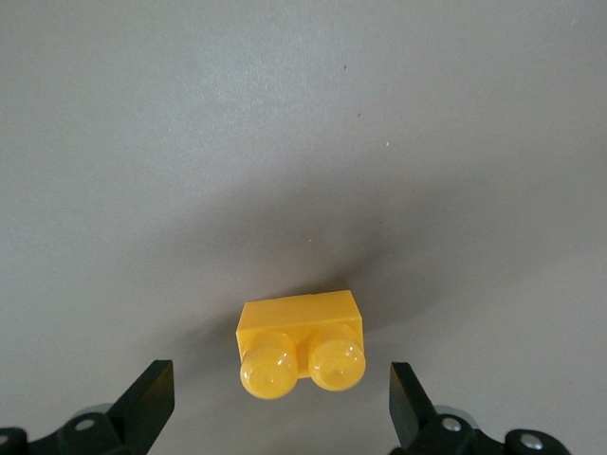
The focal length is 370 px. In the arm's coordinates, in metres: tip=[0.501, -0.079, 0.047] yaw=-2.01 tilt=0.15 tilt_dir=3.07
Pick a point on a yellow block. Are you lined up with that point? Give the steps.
Yellow block: at (300, 344)
Spot straight below the gripper: (283, 368)
Gap right in the image ≈ 0.008 m
Gap up in the image ≈ 0.004 m
Image right, in the arm's axes = (cos(yaw), sin(yaw)) = (cos(-2.01), sin(-2.01)) = (-0.425, -0.905)
Image up, in the arm's axes = (-sin(yaw), cos(yaw)) = (0.905, -0.425)
Move = gap right × image right + gap up × image up = 0.008 × (-0.425, -0.905) + 0.004 × (0.905, -0.425) = (0.000, -0.009) m
New position = tip + move = (0.501, -0.079) + (0.000, -0.009) = (0.501, -0.088) m
Distance to move = √(0.000² + (-0.009)²) = 0.009 m
Lined up (within 0.02 m)? 0.009 < 0.02, so yes
